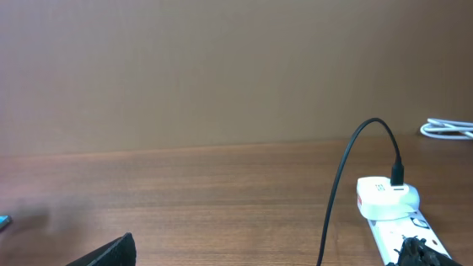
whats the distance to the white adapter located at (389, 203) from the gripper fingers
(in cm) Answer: 27.2
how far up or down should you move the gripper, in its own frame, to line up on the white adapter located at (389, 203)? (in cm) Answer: 12.0 down
